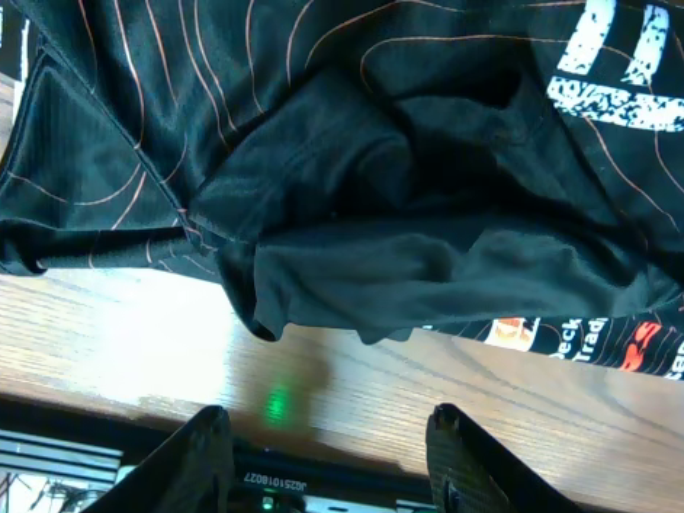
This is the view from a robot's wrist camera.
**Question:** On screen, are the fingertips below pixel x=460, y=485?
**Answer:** No.

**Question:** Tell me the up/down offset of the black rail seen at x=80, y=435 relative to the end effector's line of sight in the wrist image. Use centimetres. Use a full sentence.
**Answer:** Measured in the wrist cam image, the black rail seen at x=80, y=435's vertical distance from the end effector's aim line is 15.9 centimetres down.

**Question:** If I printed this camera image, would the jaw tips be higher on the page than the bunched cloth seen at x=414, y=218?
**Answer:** No.

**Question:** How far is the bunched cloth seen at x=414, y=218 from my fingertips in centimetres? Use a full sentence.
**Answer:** The Euclidean distance from the gripper fingertips to the bunched cloth seen at x=414, y=218 is 9.9 centimetres.

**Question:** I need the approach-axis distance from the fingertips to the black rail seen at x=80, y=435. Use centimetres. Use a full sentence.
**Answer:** In the gripper's forward direction, the gap from the tips to the black rail seen at x=80, y=435 measures 14.9 centimetres.

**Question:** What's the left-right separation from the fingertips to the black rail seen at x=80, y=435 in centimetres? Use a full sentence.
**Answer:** Taken left-right from the claw, the black rail seen at x=80, y=435 is located 16.0 centimetres left.

